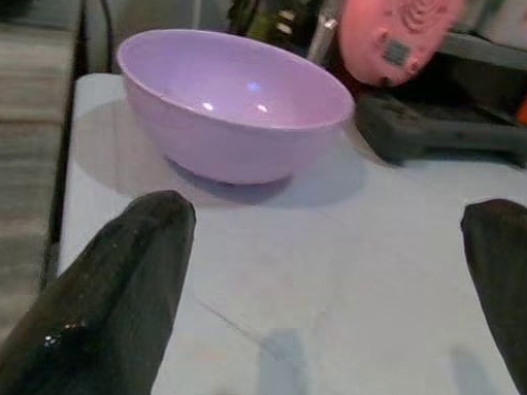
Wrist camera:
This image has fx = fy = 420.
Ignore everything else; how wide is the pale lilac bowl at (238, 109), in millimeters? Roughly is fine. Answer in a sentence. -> The pale lilac bowl at (238, 109) measures 119 mm across.
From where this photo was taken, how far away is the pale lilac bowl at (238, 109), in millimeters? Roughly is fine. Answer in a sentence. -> The estimated depth of the pale lilac bowl at (238, 109) from the camera is 314 mm.
